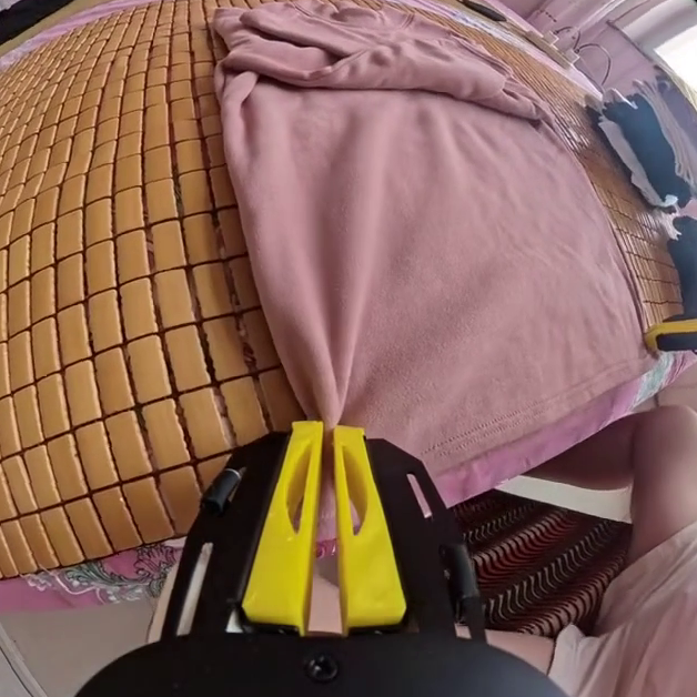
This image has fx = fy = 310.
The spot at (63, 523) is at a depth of 4.8 in.
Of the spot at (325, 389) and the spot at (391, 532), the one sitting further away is the spot at (325, 389).
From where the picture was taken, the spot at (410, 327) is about 8.2 in away.
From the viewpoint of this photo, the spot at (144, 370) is 6.4 in away.
